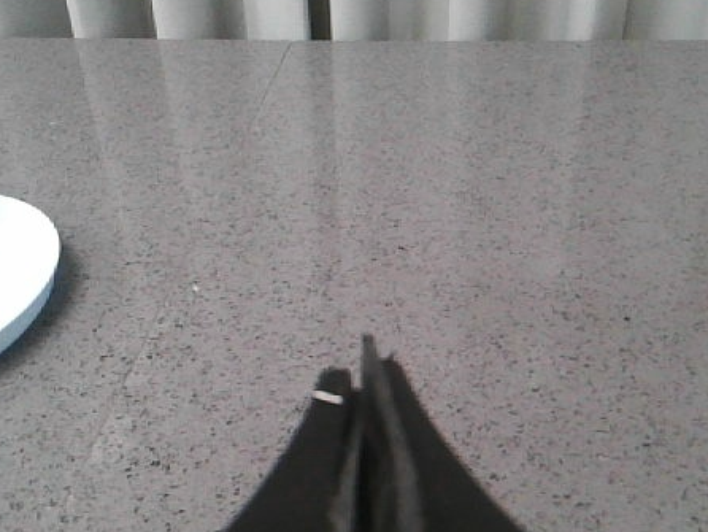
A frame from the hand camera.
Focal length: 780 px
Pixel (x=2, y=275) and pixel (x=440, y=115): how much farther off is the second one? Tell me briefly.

Roughly 6.7 inches.

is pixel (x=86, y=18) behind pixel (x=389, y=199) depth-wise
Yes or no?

Yes

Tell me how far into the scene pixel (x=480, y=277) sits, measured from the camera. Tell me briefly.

Pixel (x=480, y=277) sits about 16.7 inches away.

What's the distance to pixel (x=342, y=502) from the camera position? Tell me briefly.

Estimated at 3.1 inches.

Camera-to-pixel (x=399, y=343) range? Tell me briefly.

15.0 inches from the camera.

